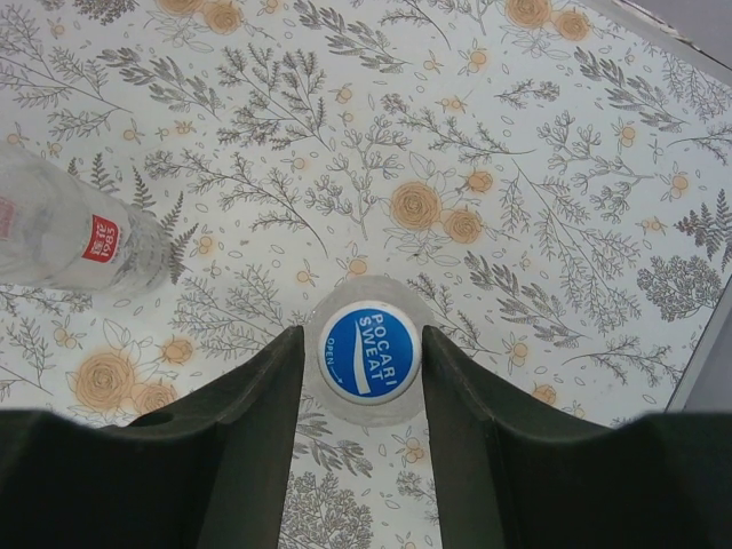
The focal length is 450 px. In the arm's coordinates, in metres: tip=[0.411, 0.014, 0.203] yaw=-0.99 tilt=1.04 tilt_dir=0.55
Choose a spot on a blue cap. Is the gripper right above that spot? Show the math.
Blue cap: pixel (370, 349)
Where the gripper would land: (362, 337)
Offset right in the image ≈ 0.002 m
Offset up in the image ≈ -0.005 m
Image right, in the arm's axes = (cos(yaw), sin(yaw)) = (cos(-0.99), sin(-0.99)) = (0.549, -0.836)
Image up, in the arm's axes = (-sin(yaw), cos(yaw)) = (0.836, 0.549)
Move = offset right × image right + offset up × image up = 0.002 × (0.549, -0.836) + (-0.005) × (0.836, 0.549) = (-0.003, -0.004) m
Target = tip + move = (0.411, 0.014) + (-0.003, -0.004) = (0.408, 0.010) m
Length of the move = √((-0.003)² + (-0.004)²) = 0.005 m
Lined up (within 0.02 m)? 0.005 < 0.02, so yes
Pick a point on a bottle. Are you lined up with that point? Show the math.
Bottle: pixel (70, 237)
Where the gripper would land: (362, 337)
Offset right in the image ≈ -0.141 m
Offset up in the image ≈ 0.049 m
Image right, in the arm's axes = (cos(yaw), sin(yaw)) = (cos(-0.99), sin(-0.99)) = (0.549, -0.836)
Image up, in the arm's axes = (-sin(yaw), cos(yaw)) = (0.836, 0.549)
Move = offset right × image right + offset up × image up = -0.141 × (0.549, -0.836) + 0.049 × (0.836, 0.549) = (-0.036, 0.145) m
Target = tip + move = (0.411, 0.014) + (-0.036, 0.145) = (0.375, 0.159) m
Length of the move = √((-0.036)² + 0.145²) = 0.149 m
Lined up (within 0.02 m)? 0.149 ≥ 0.02, so no
